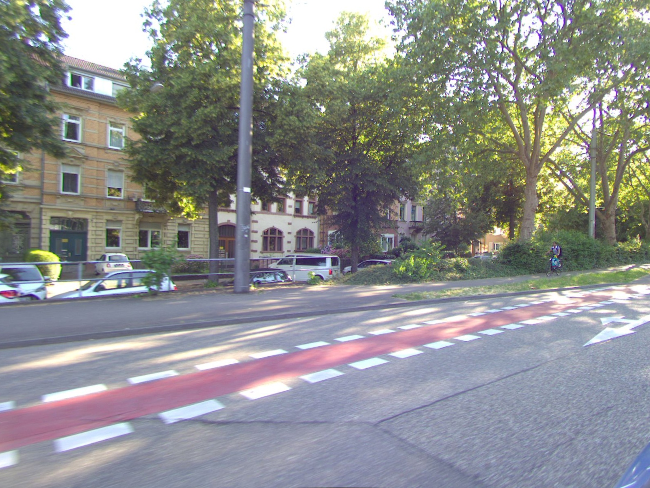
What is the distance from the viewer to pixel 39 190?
27.0m

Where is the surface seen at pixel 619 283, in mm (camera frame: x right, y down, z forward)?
(11583, 1497, 15407)

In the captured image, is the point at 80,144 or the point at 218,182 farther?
the point at 80,144

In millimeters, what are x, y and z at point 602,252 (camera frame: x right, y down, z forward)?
(17617, 520, 24926)

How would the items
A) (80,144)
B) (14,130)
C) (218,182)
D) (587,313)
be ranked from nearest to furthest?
(587,313) → (14,130) → (218,182) → (80,144)

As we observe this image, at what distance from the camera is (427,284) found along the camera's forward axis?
1350 centimetres

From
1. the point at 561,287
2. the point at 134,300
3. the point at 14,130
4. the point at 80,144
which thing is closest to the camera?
the point at 134,300

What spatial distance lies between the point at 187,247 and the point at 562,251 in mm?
27007

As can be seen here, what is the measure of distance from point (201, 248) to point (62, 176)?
35.2ft

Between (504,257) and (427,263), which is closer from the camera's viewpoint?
(427,263)

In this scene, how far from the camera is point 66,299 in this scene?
9299mm

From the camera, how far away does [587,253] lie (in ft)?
76.9

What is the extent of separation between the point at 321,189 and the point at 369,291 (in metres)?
13.5

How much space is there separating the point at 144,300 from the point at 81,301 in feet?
4.38

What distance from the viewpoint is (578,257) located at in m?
22.6

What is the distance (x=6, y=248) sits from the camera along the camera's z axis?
86.2 ft

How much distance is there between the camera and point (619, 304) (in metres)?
9.93

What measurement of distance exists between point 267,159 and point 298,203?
21130mm

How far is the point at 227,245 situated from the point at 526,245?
24.7m

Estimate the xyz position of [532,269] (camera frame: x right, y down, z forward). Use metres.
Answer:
(9.94, 1.15, 18.94)

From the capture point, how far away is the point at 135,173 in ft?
64.4

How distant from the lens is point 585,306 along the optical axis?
967 cm

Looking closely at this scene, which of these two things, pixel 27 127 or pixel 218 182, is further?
pixel 218 182
